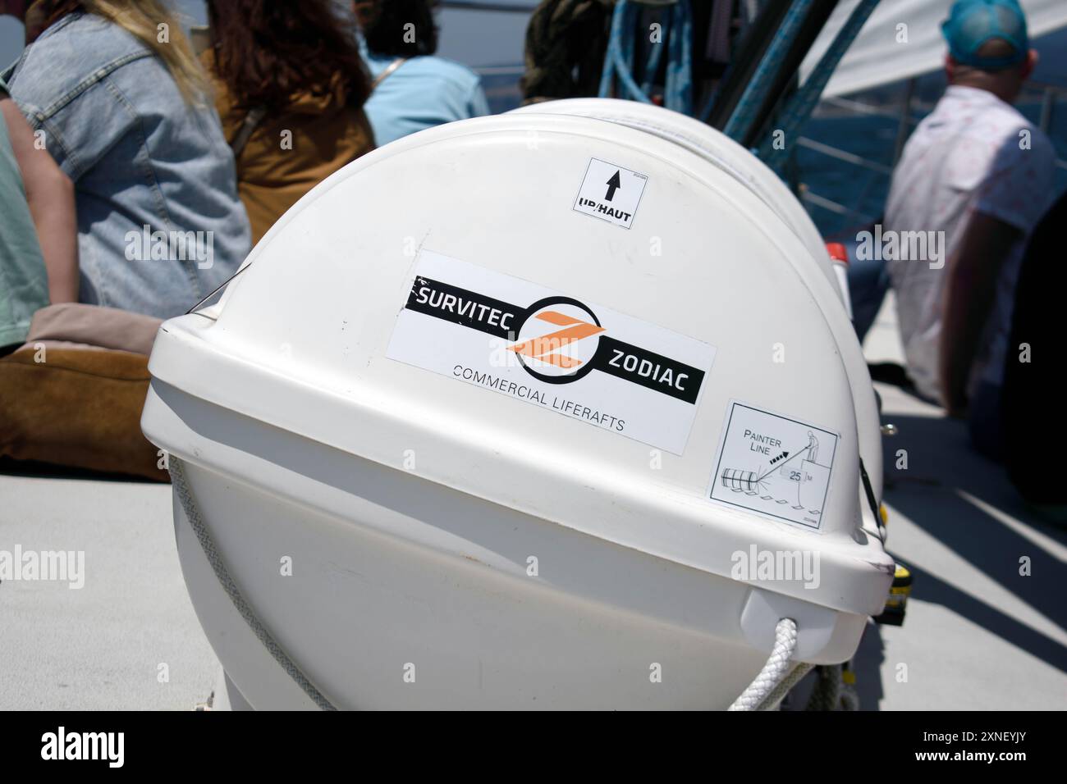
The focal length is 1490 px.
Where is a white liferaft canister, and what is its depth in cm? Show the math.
Position in the image: (515, 435)
Endpoints: (153, 439), (852, 424)
Size in the image = √((852 - 153)² + (439 - 424)²) = 699 px
Actual size ≈ 63.1 cm
Distance from the camera = focal length × actual size / size in the image = 1490 × 63.1 / 699 = 134.5 cm
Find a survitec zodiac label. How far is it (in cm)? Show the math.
Position in the image: (553, 350)
Endpoints: (405, 305), (697, 401)
Size in the image = √((697 - 405)² + (401 - 305)²) = 307 px
Actual size ≈ 27.5 cm
Distance from the camera = focal length × actual size / size in the image = 1490 × 27.5 / 307 = 133.5 cm
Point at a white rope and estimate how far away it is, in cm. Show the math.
Position in the image: (234, 589)
Endpoints: (167, 461), (323, 708)
Size in the image = √((323 - 167)² + (708 - 461)²) = 292 px
Actual size ≈ 27.6 cm
Distance from the camera = focal length × actual size / size in the image = 1490 × 27.6 / 292 = 140.8 cm
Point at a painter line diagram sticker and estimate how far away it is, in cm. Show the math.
Position in the image: (775, 467)
Endpoints: (724, 436), (826, 495)
Size in the image = √((826 - 724)² + (495 - 436)²) = 118 px
Actual size ≈ 10.6 cm
Distance from the camera = focal length × actual size / size in the image = 1490 × 10.6 / 118 = 133.8 cm
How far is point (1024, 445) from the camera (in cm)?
266.7
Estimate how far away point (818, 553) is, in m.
1.314
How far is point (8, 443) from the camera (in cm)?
214.1
